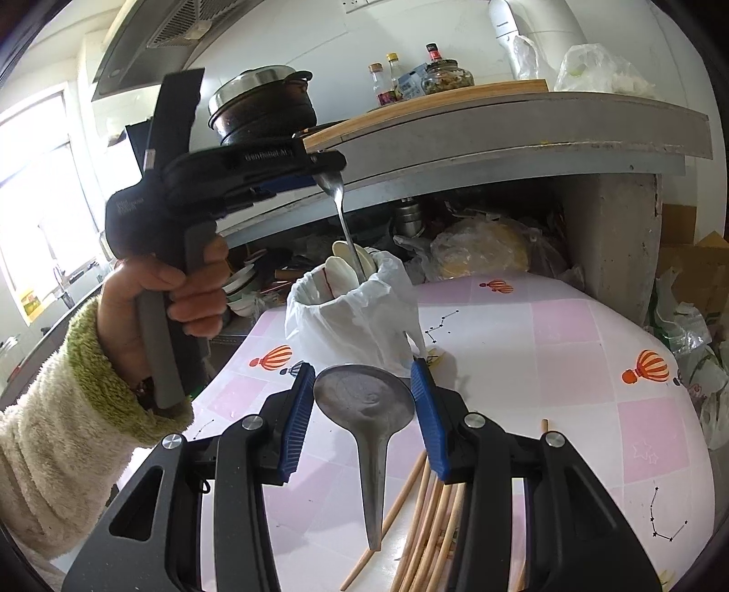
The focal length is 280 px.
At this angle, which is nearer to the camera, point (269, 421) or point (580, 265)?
point (269, 421)

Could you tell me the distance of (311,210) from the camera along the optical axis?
44.5 cm

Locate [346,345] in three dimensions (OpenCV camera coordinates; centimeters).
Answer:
(-1.4, 4.1, 25.2)

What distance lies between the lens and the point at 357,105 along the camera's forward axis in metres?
0.75

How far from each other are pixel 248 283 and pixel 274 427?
89.1cm

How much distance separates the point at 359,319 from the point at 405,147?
21.8 centimetres

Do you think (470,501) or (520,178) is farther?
(520,178)

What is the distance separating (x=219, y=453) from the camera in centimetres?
6.2

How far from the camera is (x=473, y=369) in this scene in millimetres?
322

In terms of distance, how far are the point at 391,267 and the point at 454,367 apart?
16.6 cm

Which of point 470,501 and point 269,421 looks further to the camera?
point 269,421

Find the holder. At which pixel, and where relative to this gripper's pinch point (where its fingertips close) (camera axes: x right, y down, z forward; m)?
(360,314), offset (-0.002, -0.025, 0.107)

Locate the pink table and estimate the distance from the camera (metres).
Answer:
(570, 364), 0.261 metres

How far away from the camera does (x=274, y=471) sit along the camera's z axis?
63 millimetres

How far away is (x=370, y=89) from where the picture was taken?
0.70 m

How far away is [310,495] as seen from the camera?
0.24 metres

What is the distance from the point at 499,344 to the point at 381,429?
27.9 centimetres

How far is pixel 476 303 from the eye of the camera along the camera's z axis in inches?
16.66

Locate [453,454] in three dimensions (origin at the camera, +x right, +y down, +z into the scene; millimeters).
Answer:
(26, 43, 67)
